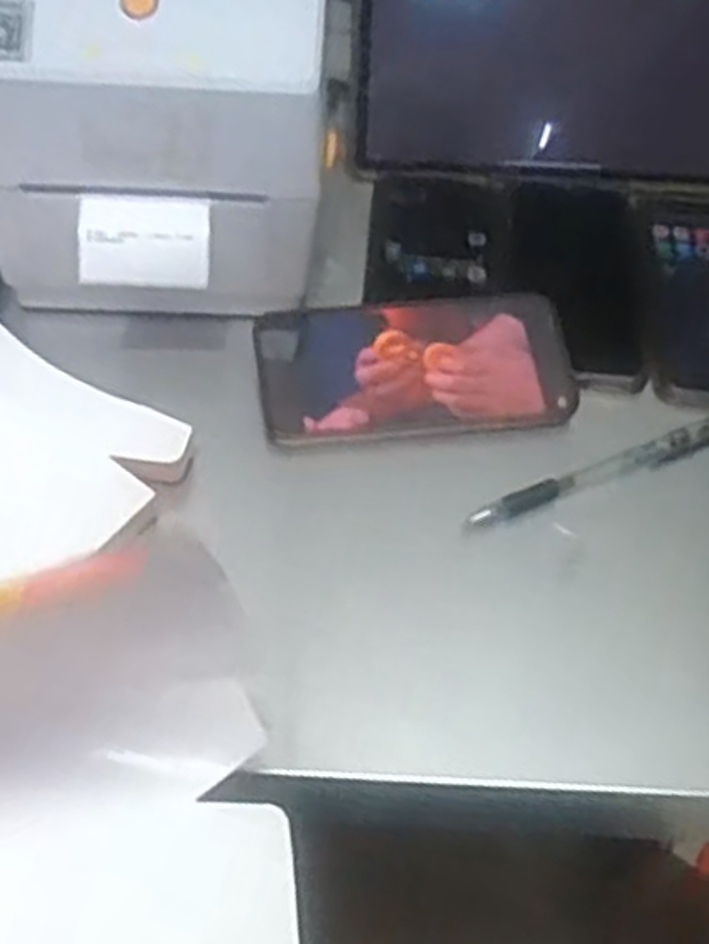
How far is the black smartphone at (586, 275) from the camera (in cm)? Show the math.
Opposite edges: (574, 185), (583, 386)
Actual size across the line of sight ≈ 11.2 cm
Apparent size = √((583 - 574)² + (386 - 185)²) = 201 px
Focal length ≈ 1110 px
Distance = focal length × actual size / apparent size = 1110 × 11.2 / 201 = 61.9 cm
